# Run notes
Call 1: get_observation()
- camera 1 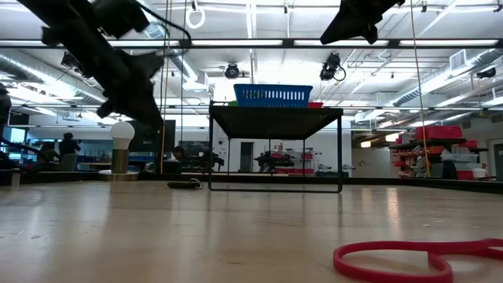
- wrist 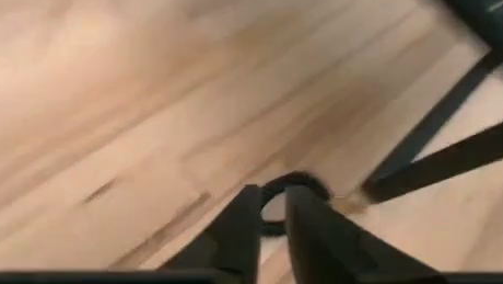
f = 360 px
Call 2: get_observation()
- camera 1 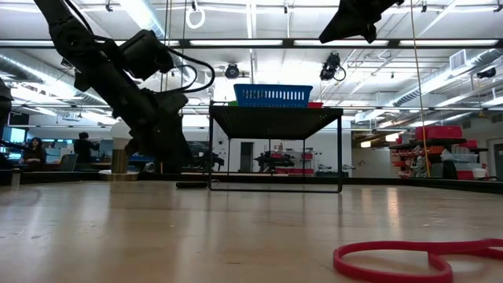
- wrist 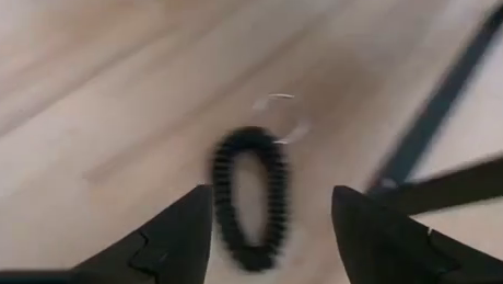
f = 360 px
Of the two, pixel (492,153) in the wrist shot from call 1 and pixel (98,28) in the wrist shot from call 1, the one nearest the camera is pixel (492,153) in the wrist shot from call 1.
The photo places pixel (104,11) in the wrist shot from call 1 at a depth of 24 centimetres.
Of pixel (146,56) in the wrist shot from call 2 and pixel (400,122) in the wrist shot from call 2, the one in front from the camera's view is pixel (146,56) in the wrist shot from call 2.
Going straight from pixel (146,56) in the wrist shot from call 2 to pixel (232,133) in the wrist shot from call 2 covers 5 centimetres.
